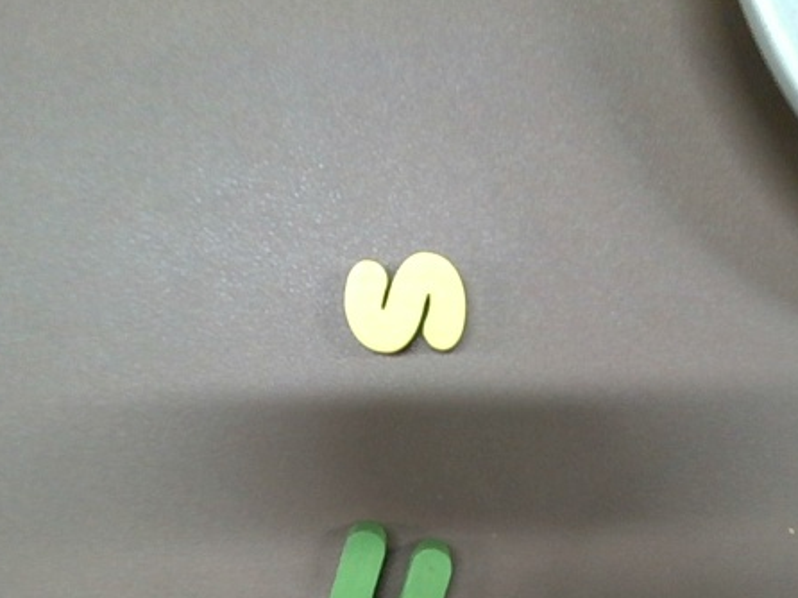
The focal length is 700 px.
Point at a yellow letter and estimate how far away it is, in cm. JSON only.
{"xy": [423, 301], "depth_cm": 14.1}
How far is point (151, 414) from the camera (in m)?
0.146
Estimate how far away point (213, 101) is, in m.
0.143
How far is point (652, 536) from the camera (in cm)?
15.5
